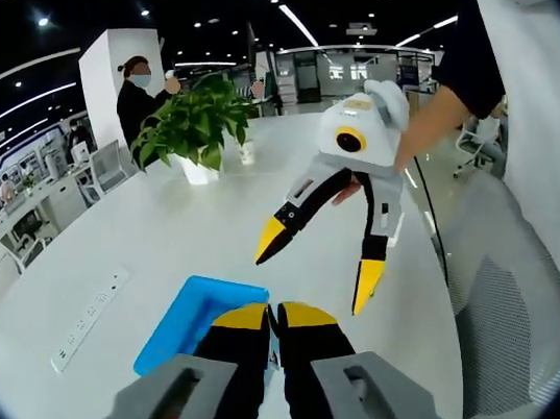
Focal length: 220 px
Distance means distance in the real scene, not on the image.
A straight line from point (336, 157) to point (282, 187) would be 39.9 cm long.
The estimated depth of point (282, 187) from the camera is 60.1 cm.
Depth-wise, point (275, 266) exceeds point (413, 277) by 7.4 cm.
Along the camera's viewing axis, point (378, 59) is 460.2 cm out.
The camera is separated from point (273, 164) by 76.1 cm.
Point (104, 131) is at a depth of 240.1 cm.
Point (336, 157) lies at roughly 20.5 cm from the camera.
